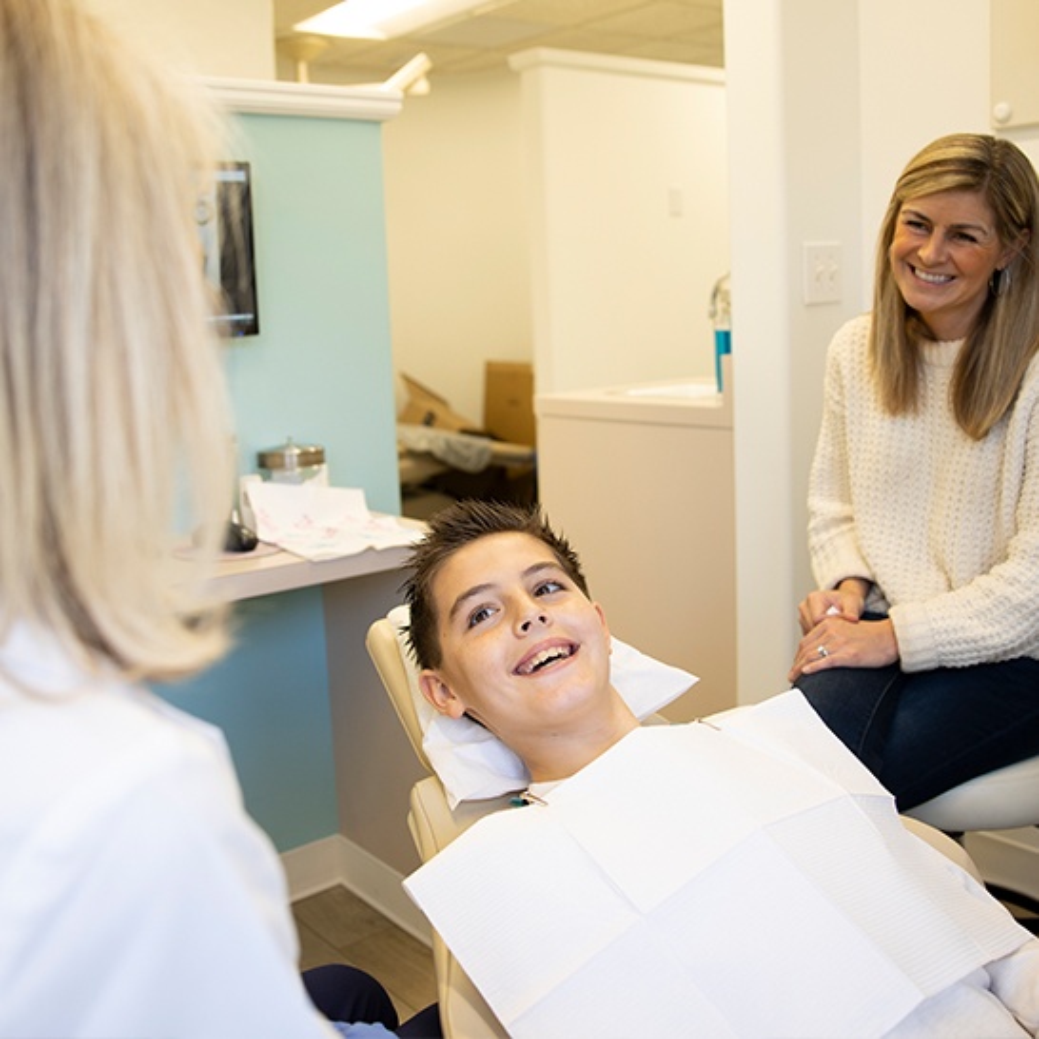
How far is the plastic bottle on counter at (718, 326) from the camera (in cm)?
294.7
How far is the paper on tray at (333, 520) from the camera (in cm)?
232.8
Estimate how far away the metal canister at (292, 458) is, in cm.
241.8
